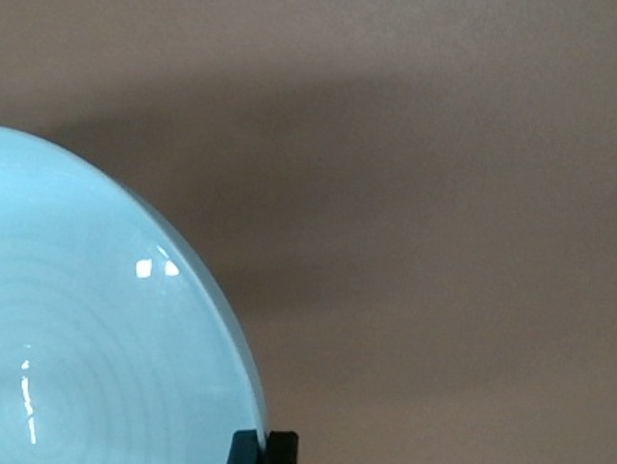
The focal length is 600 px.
- relative depth point (x=543, y=407) wrt the plate at (x=6, y=368): 166 mm
- point (x=41, y=339) depth value: 190 mm
- Euclidean the plate at (x=6, y=368)–point (x=41, y=339): 19 mm
- point (x=602, y=118) compared to point (x=200, y=377), nearer: point (x=200, y=377)
- Distance (point (x=614, y=79), point (x=431, y=427)): 222 mm
- sensor-to-point (x=565, y=444) distance: 370 mm
- point (x=614, y=79) distance to camera: 305 mm
- point (x=431, y=427) distance from lens: 367 mm
